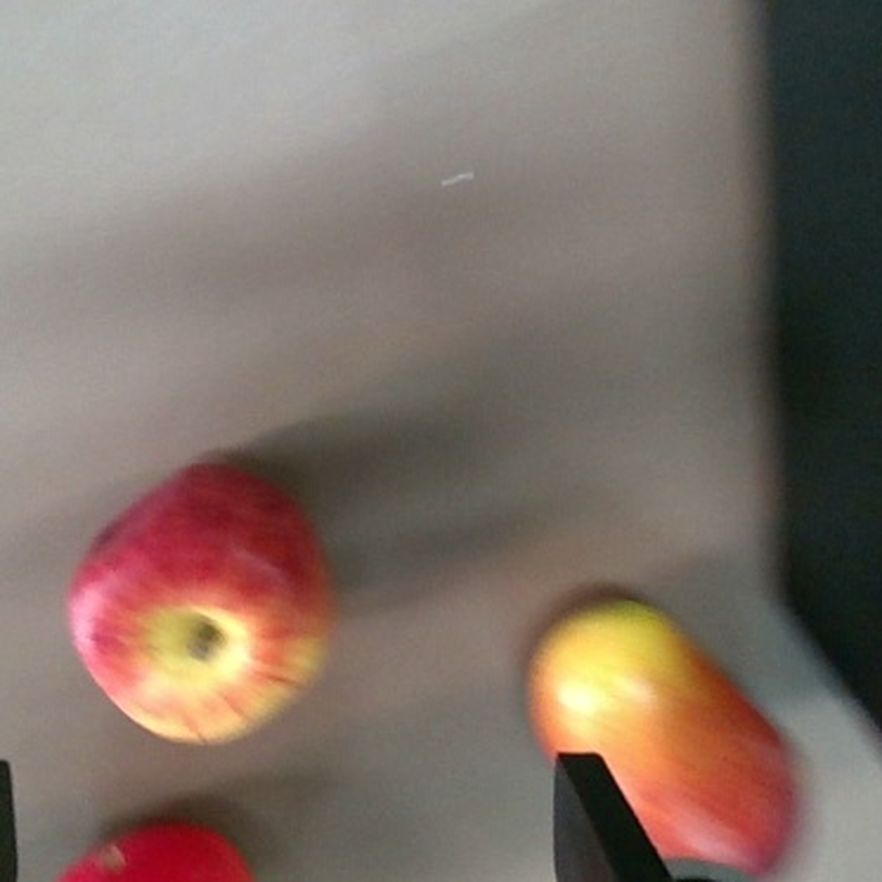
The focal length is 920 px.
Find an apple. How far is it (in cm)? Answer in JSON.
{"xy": [202, 608], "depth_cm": 23.6}
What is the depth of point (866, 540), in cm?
23.9
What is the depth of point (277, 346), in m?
0.273
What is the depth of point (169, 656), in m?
0.238
